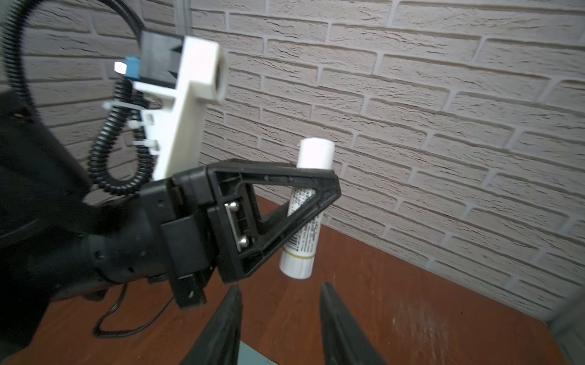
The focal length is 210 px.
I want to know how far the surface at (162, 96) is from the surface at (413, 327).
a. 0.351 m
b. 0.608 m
b.

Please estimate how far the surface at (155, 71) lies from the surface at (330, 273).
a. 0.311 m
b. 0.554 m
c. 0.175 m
b.

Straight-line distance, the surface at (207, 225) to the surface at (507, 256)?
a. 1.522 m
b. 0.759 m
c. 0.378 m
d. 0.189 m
b.

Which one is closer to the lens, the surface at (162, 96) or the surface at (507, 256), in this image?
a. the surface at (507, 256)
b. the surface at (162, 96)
b.

